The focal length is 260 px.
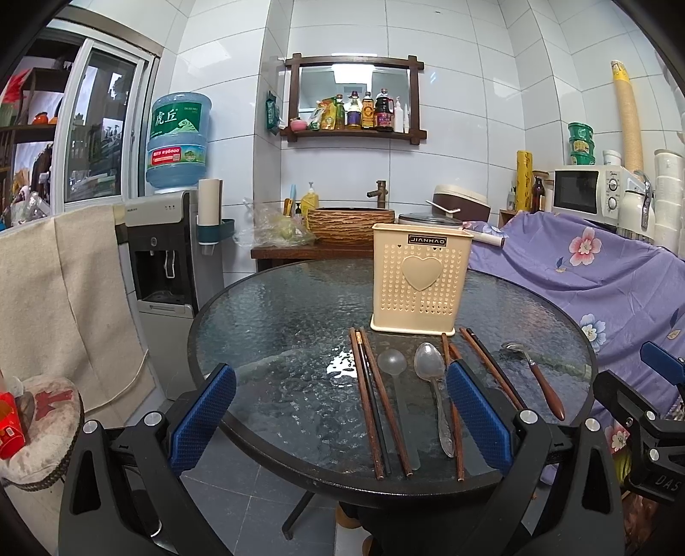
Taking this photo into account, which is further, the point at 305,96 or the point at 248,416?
the point at 305,96

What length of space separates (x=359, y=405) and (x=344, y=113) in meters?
1.363

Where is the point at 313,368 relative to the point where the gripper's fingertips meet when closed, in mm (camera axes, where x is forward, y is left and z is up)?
(177, 35, -63)

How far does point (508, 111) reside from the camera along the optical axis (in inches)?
43.43

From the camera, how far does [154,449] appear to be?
5.0cm

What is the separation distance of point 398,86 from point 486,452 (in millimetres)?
1628

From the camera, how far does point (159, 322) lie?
877 millimetres

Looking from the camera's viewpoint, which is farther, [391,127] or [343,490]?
[391,127]

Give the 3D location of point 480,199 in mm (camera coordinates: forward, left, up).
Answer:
(1129, -688, 438)

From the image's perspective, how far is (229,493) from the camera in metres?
0.637

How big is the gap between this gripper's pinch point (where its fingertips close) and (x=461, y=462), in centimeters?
15.2

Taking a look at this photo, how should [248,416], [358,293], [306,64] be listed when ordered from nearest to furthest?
[248,416]
[358,293]
[306,64]

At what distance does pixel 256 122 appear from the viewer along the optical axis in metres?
0.900

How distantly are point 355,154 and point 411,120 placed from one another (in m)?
0.370

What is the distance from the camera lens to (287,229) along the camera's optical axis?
3.443 feet

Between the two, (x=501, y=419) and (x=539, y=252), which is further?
(x=539, y=252)

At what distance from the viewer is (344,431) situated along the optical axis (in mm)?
215

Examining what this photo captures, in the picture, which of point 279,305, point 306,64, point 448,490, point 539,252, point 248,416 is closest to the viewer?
point 448,490

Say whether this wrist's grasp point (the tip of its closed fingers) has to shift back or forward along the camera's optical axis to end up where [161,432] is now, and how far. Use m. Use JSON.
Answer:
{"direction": "back", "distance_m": 0.071}

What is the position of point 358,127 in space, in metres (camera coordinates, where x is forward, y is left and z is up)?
(1.162, -0.082, 0.820)

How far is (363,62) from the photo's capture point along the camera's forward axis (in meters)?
1.043

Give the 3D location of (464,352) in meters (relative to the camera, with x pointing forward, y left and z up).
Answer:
(0.334, -0.172, -0.091)

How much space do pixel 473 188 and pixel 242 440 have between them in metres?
1.563

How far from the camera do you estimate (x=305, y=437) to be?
8.10 inches

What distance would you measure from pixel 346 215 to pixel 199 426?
0.961m

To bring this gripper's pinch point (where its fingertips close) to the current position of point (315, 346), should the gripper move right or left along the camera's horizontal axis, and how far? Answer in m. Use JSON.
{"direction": "left", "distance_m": 0.036}

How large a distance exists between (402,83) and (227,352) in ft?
5.143
